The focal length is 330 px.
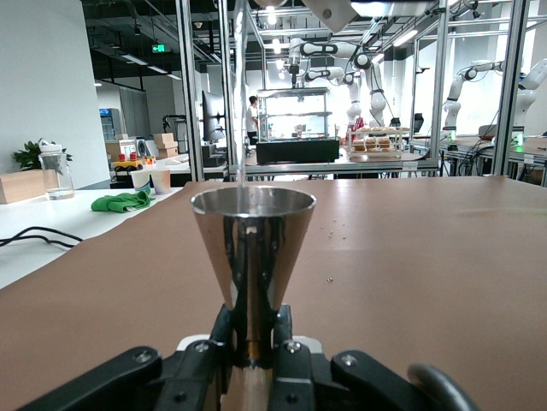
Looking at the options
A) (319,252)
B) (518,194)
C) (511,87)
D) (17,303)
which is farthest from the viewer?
(511,87)

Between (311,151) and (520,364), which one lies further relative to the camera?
(311,151)

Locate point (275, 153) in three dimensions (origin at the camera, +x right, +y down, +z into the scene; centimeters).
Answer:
(-0.3, -32.7, 195.6)

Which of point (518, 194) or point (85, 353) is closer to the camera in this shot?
point (85, 353)

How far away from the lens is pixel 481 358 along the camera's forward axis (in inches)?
11.76

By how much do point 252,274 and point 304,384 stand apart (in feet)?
0.12

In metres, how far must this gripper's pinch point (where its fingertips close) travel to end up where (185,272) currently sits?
0.37

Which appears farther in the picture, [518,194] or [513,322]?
[518,194]

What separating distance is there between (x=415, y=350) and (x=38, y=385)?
0.34m

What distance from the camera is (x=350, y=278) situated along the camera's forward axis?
467 millimetres

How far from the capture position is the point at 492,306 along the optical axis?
38.2cm

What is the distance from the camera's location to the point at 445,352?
30.8 centimetres

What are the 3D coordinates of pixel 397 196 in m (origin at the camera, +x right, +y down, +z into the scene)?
(0.353, -0.037, 0.965)

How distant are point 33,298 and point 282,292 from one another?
466 mm

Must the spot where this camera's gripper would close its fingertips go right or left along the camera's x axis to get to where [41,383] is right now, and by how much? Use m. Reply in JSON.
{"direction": "left", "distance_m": 0.196}

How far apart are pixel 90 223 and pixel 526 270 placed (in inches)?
36.34

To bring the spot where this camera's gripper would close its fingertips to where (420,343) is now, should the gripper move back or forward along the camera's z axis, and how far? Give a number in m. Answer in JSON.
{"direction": "forward", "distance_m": 0.158}

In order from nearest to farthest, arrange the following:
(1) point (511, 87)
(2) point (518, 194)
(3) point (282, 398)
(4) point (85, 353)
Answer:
(3) point (282, 398) < (4) point (85, 353) < (2) point (518, 194) < (1) point (511, 87)

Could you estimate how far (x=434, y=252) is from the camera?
0.55 meters

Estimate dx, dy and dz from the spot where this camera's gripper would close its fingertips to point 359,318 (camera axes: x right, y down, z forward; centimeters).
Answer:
(10.3, 6.0, 20.5)

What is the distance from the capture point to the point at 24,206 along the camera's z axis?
1088 mm

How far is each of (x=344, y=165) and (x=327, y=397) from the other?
182.5 centimetres

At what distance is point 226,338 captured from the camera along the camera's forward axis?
0.14 meters

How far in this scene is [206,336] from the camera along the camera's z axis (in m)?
0.14

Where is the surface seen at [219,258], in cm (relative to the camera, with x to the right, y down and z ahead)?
(-2.0, 1.7, 11.7)

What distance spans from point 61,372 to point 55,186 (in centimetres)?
110.0

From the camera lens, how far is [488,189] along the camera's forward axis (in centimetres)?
100.1
